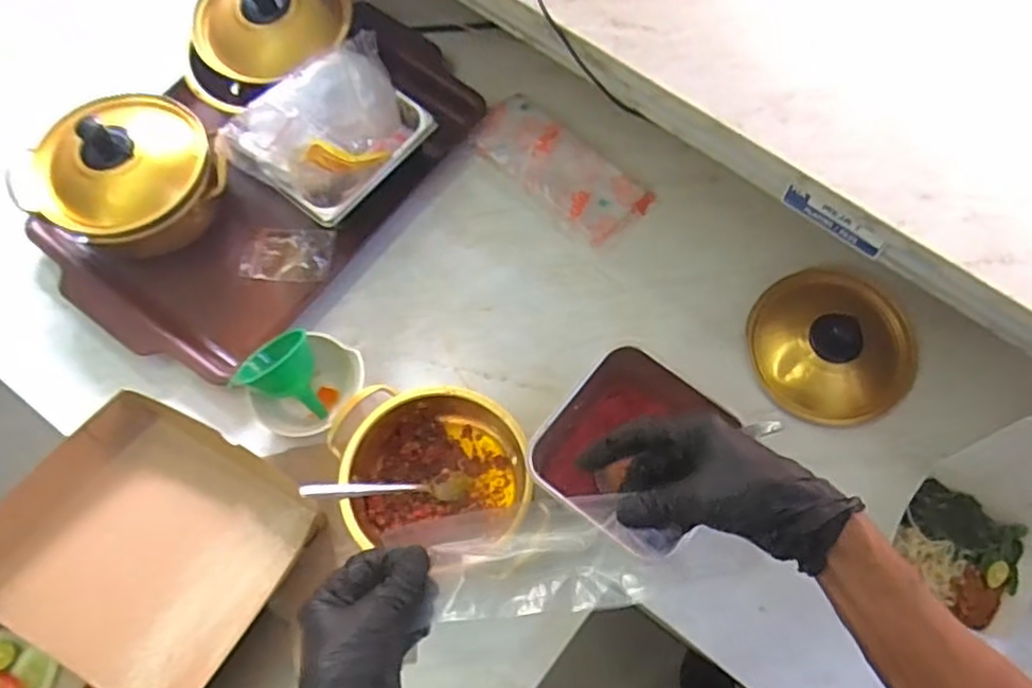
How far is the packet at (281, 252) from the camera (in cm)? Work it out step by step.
Opposite edges: (241, 256), (332, 258)
Physical size ≈ 10.3 cm
Apparent size = √((332 − 241)² + (258 − 256)²) = 91 px
Focal length ≈ 690 px
Depth = focal length × physical size / apparent size = 690 × 10.3 / 91 = 78.1 cm
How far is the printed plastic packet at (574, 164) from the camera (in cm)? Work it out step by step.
Opposite edges: (486, 114), (630, 225)
Physical size ≈ 21.0 cm
Apparent size = √((630 − 486)² + (225 − 114)²) = 182 px
Depth = focal length × physical size / apparent size = 690 × 21.0 / 182 = 79.6 cm
